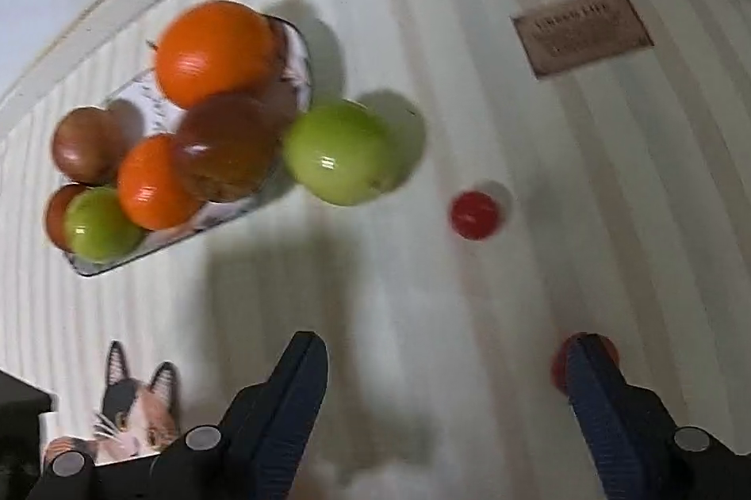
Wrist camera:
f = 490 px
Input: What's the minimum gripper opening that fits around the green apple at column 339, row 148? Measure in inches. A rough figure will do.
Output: Roughly 2 inches.
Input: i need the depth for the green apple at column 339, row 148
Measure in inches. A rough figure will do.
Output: Roughly 9 inches.
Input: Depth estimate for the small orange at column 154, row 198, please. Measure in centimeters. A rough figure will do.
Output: Roughly 26 centimeters.
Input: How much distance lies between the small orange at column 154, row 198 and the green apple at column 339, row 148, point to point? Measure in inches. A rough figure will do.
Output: Roughly 5 inches.
